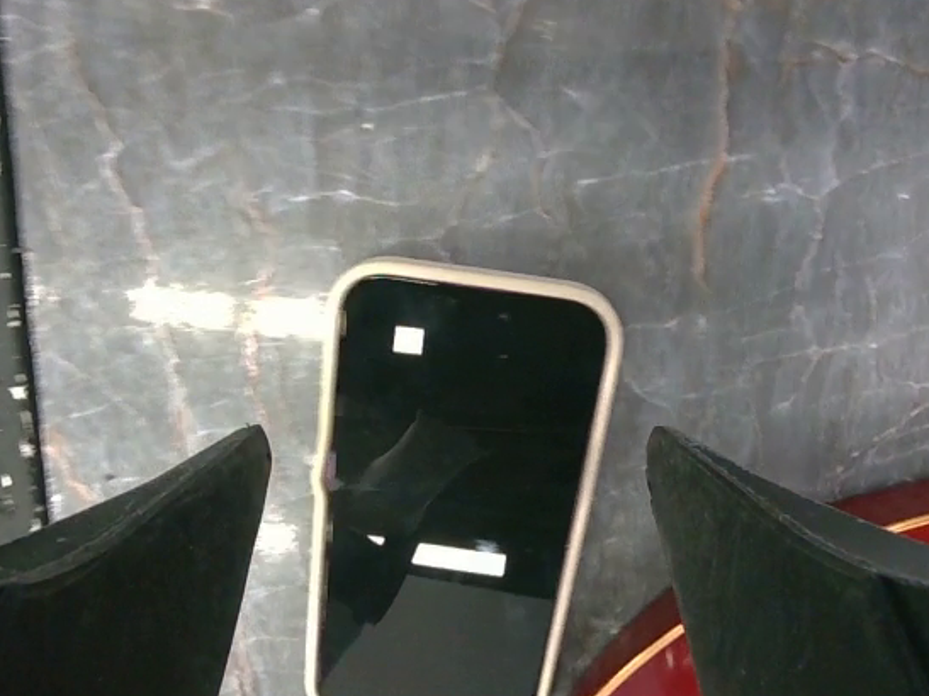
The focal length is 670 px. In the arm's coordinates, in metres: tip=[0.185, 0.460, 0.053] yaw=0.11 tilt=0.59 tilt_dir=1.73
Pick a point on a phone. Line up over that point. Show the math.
Phone: pixel (471, 379)
Going straight down, the gripper lands at: (462, 402)
Error right in the picture ≈ 0.003 m
Error up in the picture ≈ 0.007 m
Picture right, in the arm's axes = (cos(yaw), sin(yaw)) = (cos(0.11), sin(0.11)) = (0.994, 0.110)
Picture up, in the arm's axes = (-sin(yaw), cos(yaw)) = (-0.110, 0.994)
Move = error right × picture right + error up × picture up = 0.003 × (0.994, 0.110) + 0.007 × (-0.110, 0.994) = (0.002, 0.007) m
New position = tip + move = (0.185, 0.460) + (0.002, 0.007) = (0.187, 0.467) m
Length of the move = √(0.002² + 0.007²) = 0.007 m
Lined up already (within 0.02 m)? 0.007 < 0.02, so yes
